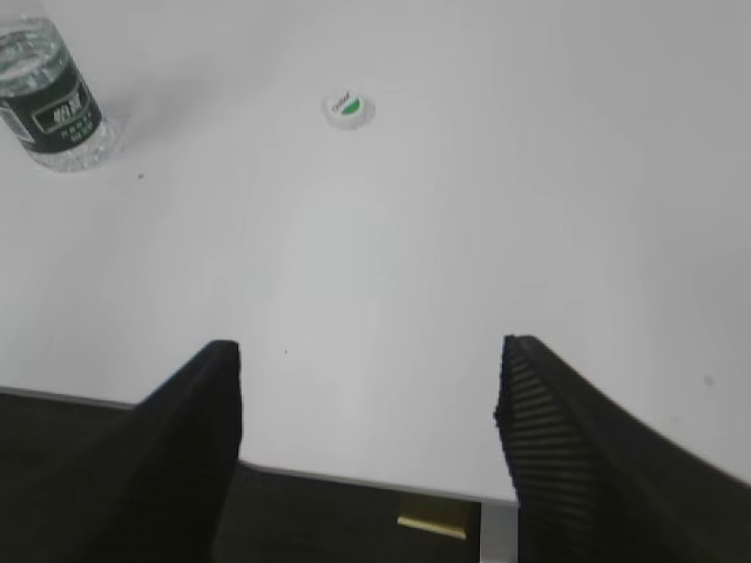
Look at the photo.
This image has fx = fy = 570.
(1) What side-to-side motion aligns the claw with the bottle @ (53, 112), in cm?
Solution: left 19cm
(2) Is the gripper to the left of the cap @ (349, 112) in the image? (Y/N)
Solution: N
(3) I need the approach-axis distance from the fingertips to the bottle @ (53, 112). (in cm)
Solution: approximately 27cm
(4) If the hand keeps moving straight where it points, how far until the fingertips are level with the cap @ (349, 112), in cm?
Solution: approximately 31cm
